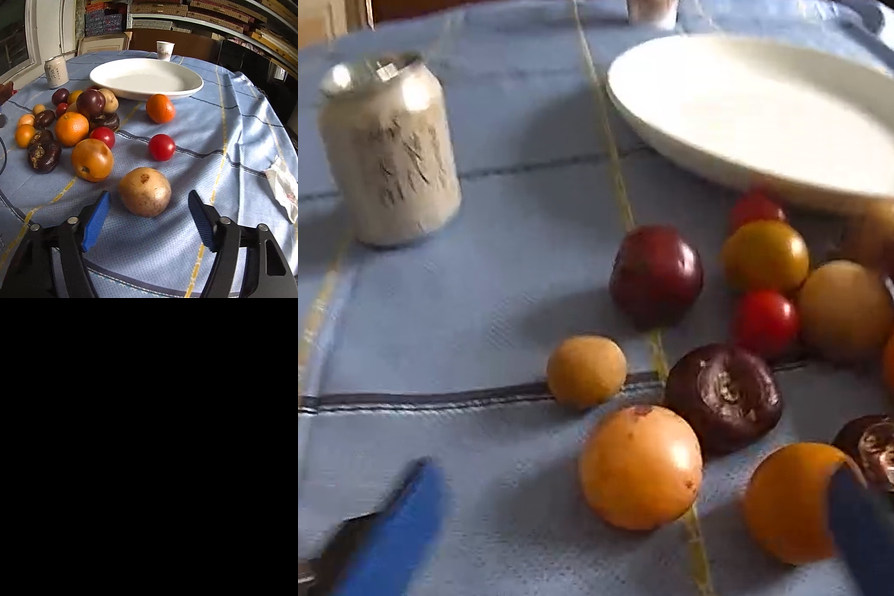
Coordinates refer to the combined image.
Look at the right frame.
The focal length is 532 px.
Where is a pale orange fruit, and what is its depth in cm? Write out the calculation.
Location: (641, 468)
Edge pixels: (640, 404), (640, 533)
Span in pixels = 533 - 404 = 129 px
True span ≈ 4.0 cm
Depth = focal length × true span / span in pixels = 532 × 4.0 / 129 = 16.5 cm
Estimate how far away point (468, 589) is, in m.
0.15
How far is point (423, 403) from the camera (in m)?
0.20
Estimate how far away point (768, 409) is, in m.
0.18
